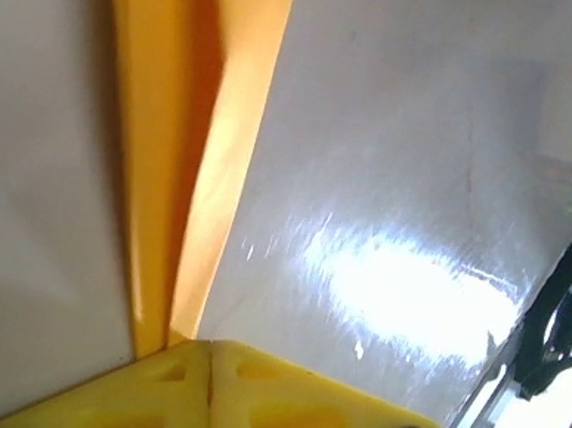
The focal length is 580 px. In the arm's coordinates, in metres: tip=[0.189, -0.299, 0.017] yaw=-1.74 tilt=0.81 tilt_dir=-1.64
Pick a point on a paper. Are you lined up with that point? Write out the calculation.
Paper: at (200, 24)
Where the gripper would land, going straight down: (194, 361)
Offset right in the picture: about -0.001 m
Offset up in the picture: about 0.056 m
Picture right, in the arm's axes = (cos(yaw), sin(yaw)) = (cos(-1.74), sin(-1.74)) = (-0.168, -0.986)
Picture up, in the arm's axes = (-sin(yaw), cos(yaw)) = (0.986, -0.168)
Move = offset right * picture right + offset up * picture up = -0.001 * (-0.168, -0.986) + 0.056 * (0.986, -0.168) = (0.055, -0.008) m
New position = tip + move = (0.189, -0.299) + (0.055, -0.008) = (0.244, -0.307) m
Length of the move = sqrt(0.055^2 + (-0.008)^2) = 0.056 m
Lined up (within 0.02 m)? 0.056 >= 0.02, so no
